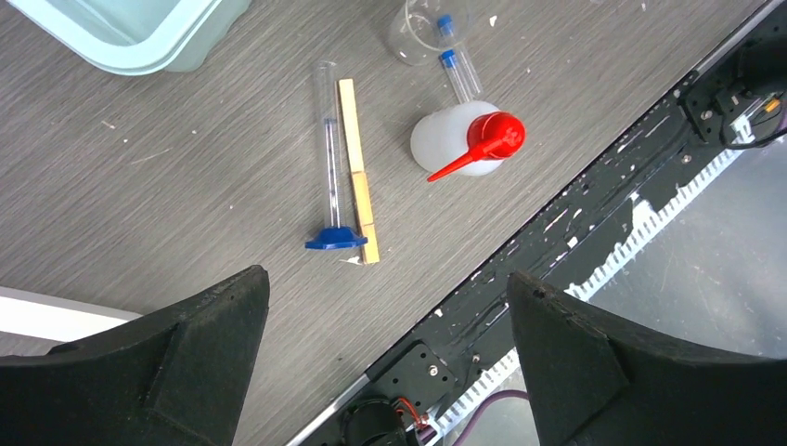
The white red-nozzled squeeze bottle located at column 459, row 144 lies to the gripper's right.
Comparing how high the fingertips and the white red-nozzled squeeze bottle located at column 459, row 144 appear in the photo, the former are lower.
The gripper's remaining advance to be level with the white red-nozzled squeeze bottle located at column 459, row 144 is 15.9 cm.
